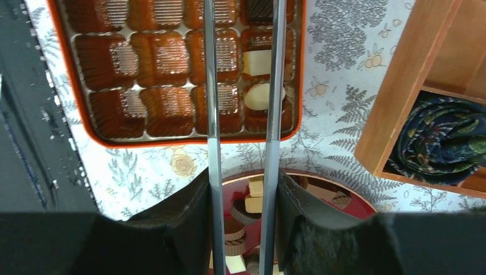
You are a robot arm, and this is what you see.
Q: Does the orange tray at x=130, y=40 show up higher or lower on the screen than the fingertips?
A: higher
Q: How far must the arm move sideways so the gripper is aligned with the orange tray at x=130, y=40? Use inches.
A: 4.0 in to the left
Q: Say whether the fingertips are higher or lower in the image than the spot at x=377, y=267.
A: higher
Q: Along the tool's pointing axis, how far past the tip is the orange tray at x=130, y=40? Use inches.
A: approx. 5.1 in
